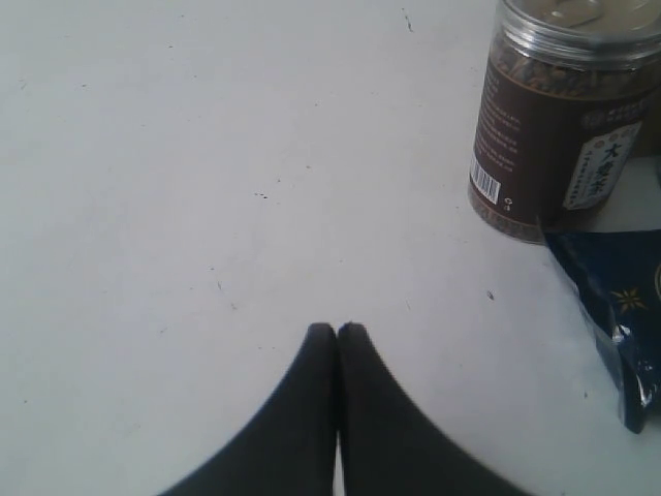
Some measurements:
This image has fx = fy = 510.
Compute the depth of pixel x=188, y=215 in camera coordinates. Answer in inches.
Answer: Looks like 12.2 in.
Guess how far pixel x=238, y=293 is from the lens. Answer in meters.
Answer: 0.268 m from the camera.
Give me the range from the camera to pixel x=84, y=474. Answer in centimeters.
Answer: Approximately 21.3 cm.
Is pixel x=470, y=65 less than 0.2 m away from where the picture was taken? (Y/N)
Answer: N
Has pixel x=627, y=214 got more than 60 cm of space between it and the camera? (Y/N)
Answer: N
